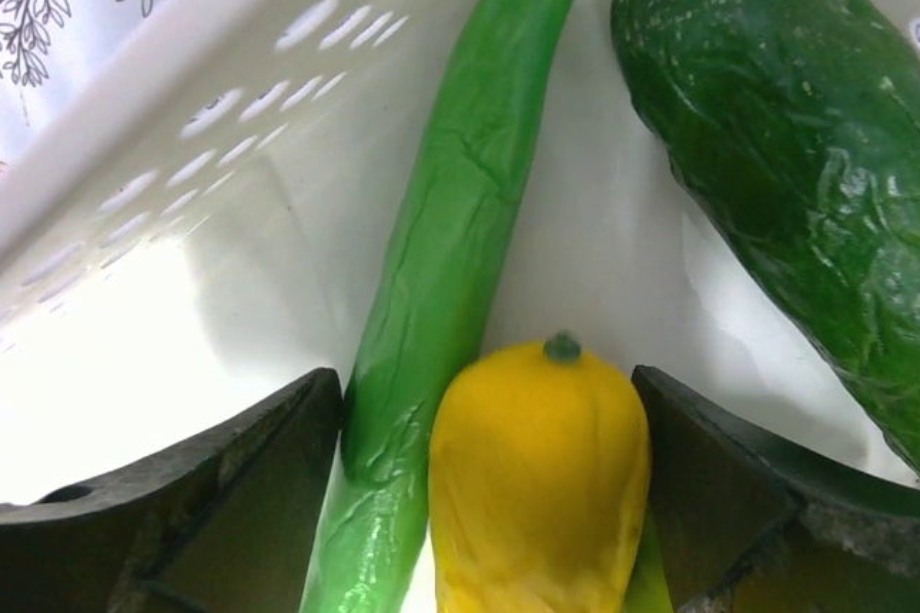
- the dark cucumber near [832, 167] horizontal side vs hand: Right.
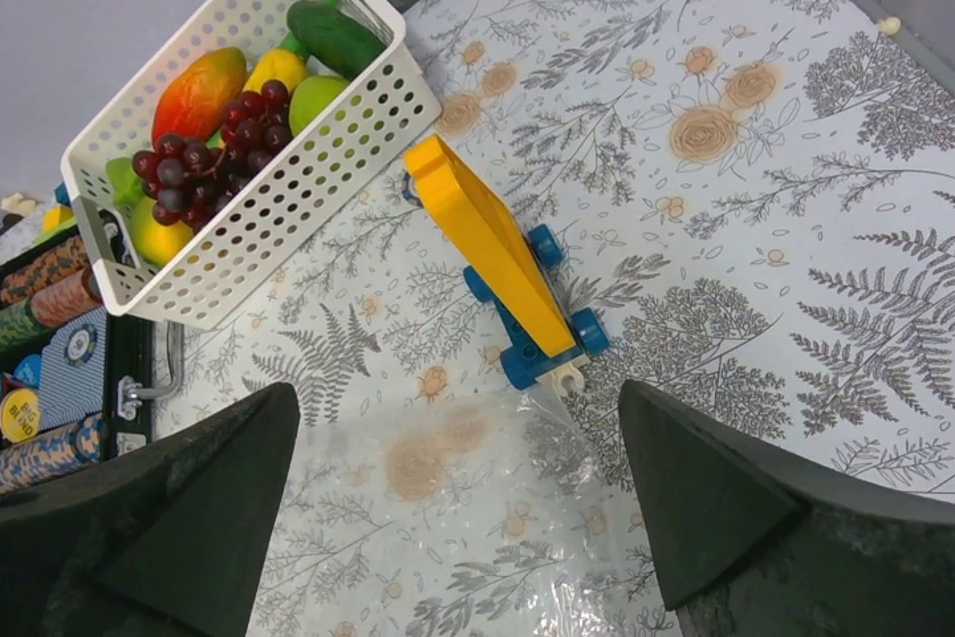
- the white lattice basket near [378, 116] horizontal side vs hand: Left.
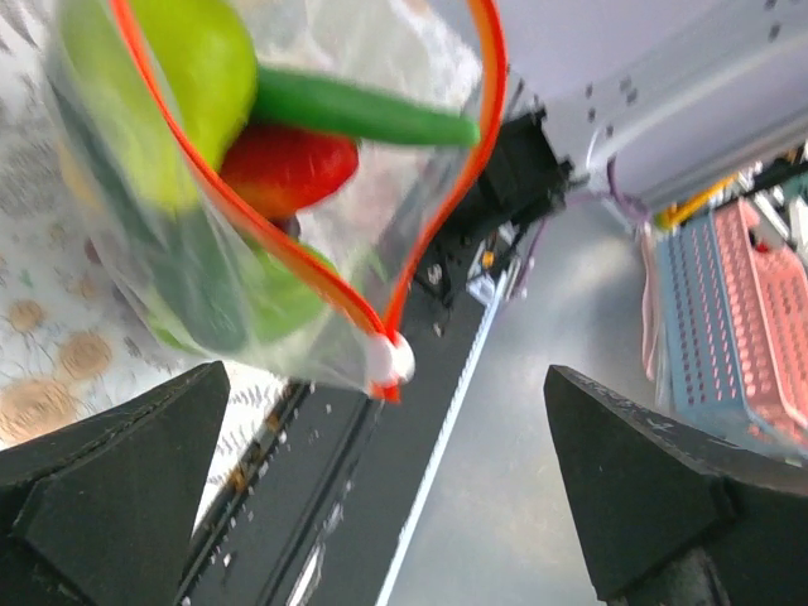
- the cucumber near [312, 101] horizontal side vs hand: Left.
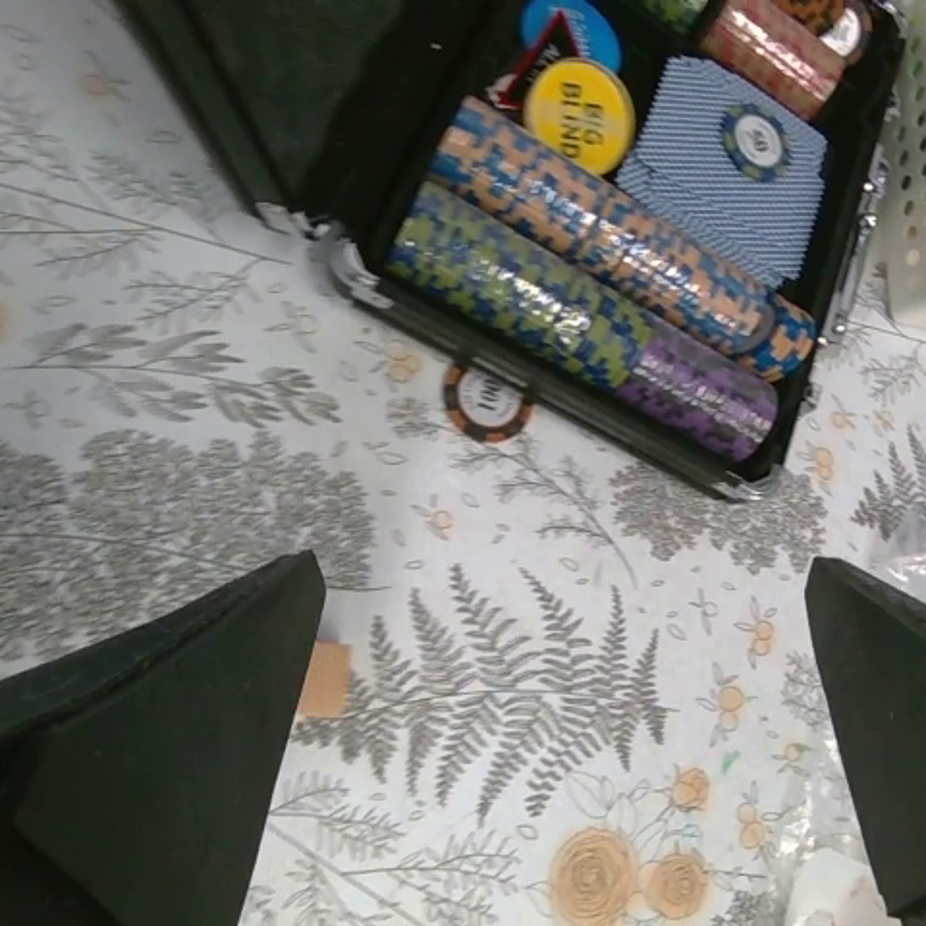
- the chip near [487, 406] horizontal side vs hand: Left.
